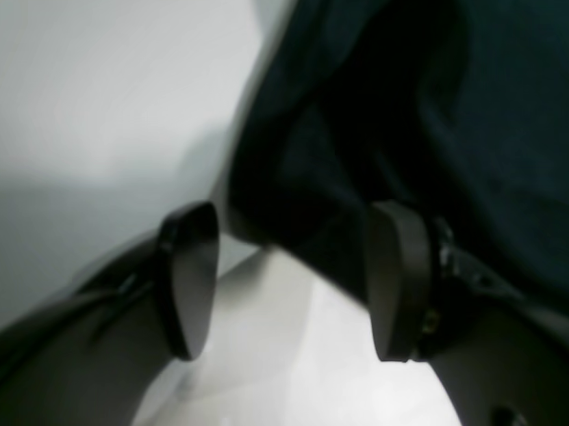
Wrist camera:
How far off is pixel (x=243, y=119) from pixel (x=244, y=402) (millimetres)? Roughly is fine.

103

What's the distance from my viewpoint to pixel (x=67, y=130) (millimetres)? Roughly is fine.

126

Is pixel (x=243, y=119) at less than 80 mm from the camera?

Nope

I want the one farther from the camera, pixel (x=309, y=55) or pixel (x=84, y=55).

pixel (x=309, y=55)

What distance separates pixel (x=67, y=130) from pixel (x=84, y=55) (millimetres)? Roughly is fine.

29

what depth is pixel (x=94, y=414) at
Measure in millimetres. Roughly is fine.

67

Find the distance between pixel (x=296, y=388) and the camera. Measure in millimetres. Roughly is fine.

128

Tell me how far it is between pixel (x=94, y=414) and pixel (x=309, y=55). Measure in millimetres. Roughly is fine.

148

